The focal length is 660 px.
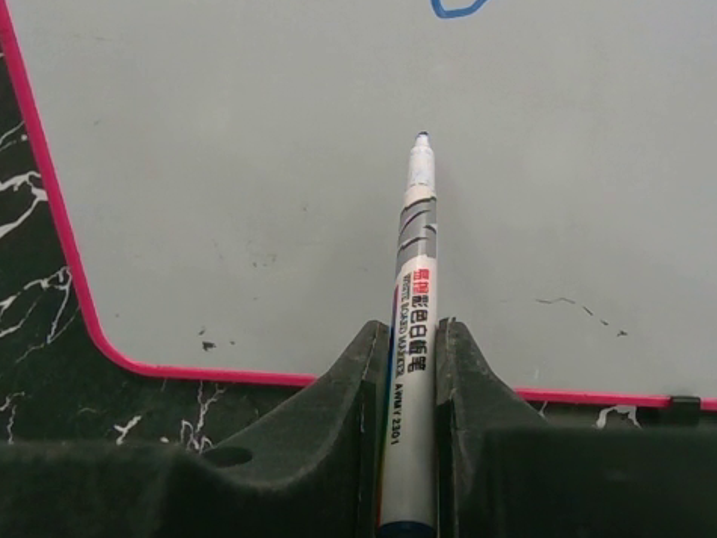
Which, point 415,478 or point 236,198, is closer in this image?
point 415,478

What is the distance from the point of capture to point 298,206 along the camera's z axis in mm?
258

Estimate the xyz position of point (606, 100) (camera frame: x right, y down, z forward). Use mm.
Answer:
(85, -58, 215)

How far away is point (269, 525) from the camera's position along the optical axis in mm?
51

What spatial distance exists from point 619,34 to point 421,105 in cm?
7.0

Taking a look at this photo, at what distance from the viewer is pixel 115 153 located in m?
0.258

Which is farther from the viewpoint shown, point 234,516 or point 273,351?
point 273,351

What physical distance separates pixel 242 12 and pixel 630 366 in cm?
20.8

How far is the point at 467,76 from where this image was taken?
219mm

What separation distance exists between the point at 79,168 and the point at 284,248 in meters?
0.082

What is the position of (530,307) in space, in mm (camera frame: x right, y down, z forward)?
(72, 16, 265)

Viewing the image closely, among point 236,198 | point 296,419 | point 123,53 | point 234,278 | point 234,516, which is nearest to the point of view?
point 234,516

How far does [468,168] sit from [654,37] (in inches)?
3.02

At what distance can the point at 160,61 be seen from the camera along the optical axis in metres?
0.235

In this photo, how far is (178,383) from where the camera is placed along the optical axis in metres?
0.336

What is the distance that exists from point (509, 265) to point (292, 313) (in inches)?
3.73

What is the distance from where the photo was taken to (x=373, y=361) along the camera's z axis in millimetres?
118

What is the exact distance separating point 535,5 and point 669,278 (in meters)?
0.120

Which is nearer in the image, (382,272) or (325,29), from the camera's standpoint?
(325,29)

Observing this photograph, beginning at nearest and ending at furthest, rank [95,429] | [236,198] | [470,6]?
1. [470,6]
2. [236,198]
3. [95,429]

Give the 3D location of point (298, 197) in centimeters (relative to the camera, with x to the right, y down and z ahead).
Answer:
(-2.2, -2.7, 25.5)

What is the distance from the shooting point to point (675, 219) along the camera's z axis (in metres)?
0.234

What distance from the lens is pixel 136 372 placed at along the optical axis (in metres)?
0.340
